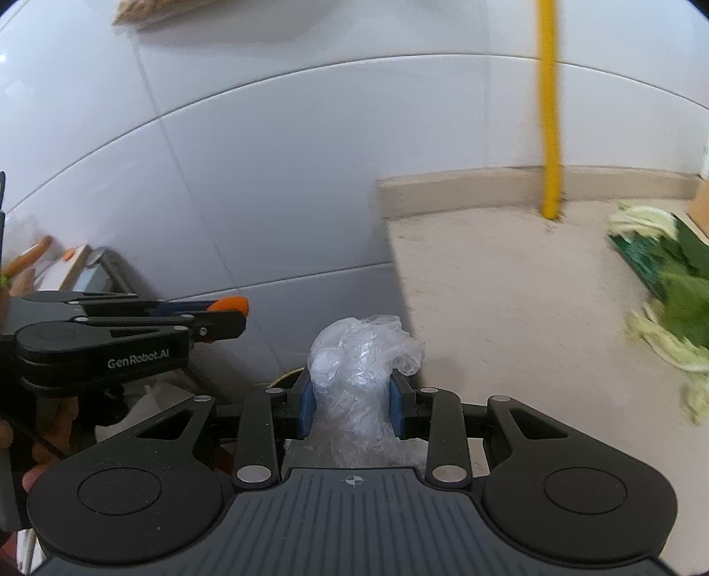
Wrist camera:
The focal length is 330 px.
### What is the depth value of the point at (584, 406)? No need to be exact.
Approximately 0.17 meters.

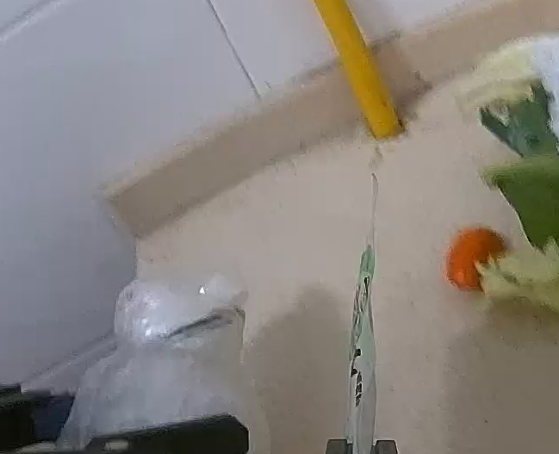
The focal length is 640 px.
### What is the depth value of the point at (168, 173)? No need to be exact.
Approximately 0.42 meters.

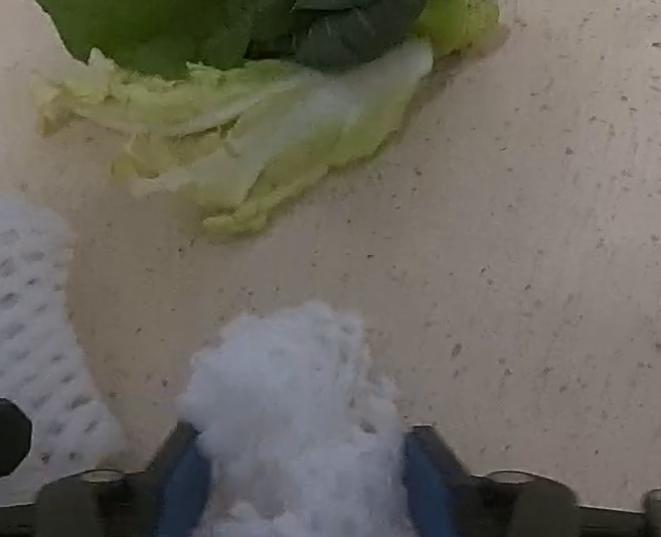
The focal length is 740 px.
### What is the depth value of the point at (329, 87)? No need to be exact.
Approximately 0.23 meters.

